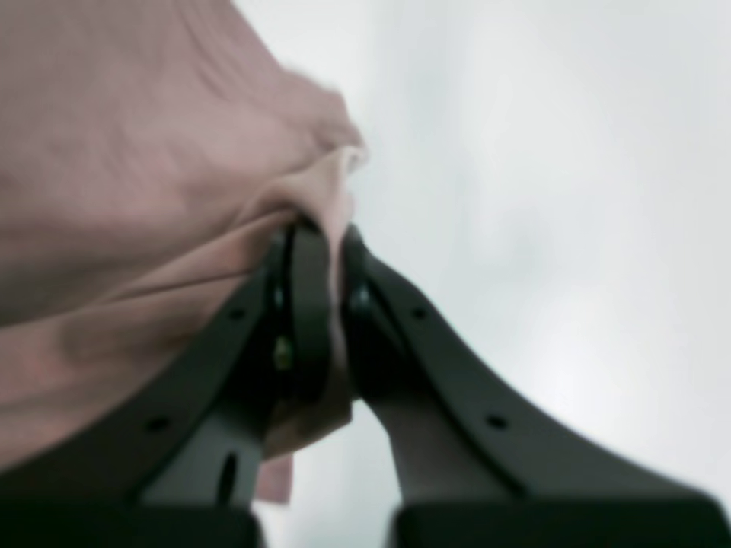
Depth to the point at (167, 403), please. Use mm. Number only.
59
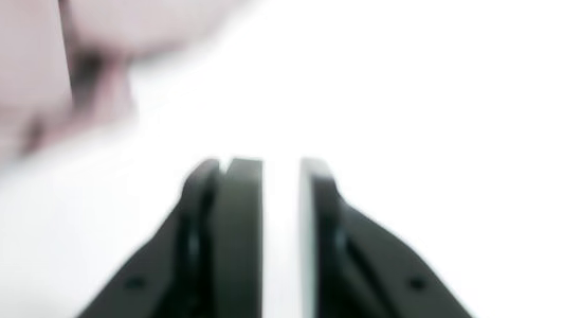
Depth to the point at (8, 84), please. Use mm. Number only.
222
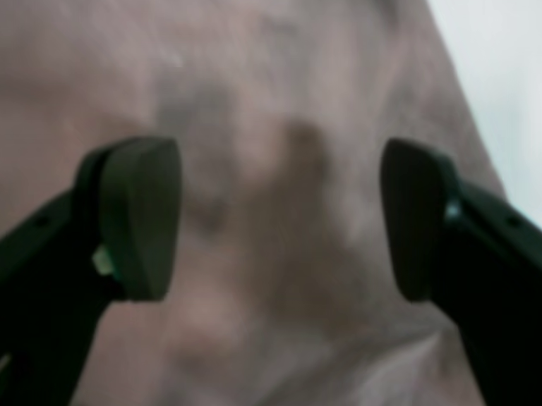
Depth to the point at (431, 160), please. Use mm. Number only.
82
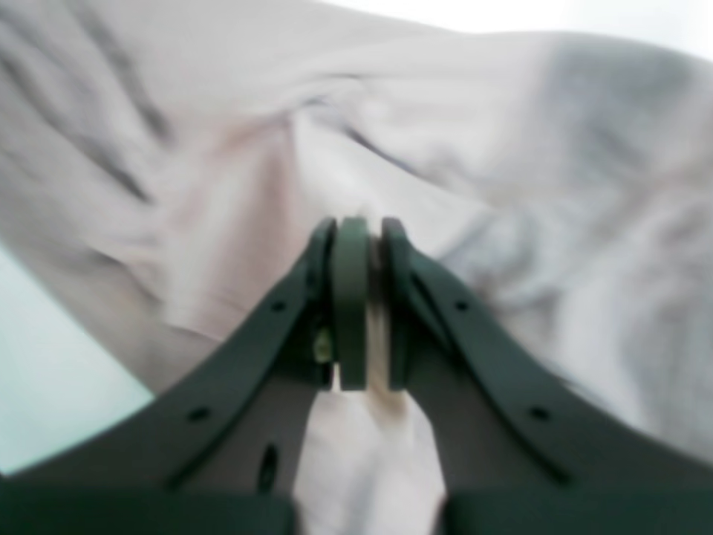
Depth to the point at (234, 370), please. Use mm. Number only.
66
